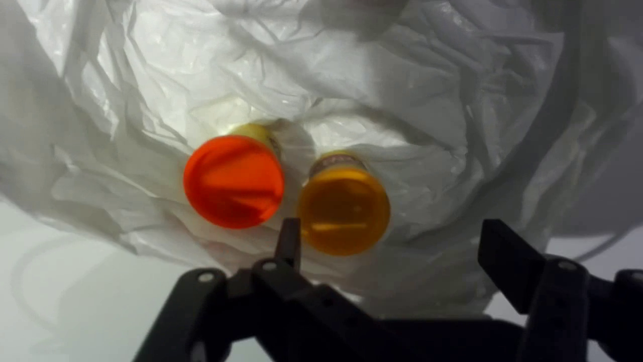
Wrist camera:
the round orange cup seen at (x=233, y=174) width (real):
50 mm
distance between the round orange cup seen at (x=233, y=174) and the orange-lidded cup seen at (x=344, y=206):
58 mm
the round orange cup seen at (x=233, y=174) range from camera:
182 mm
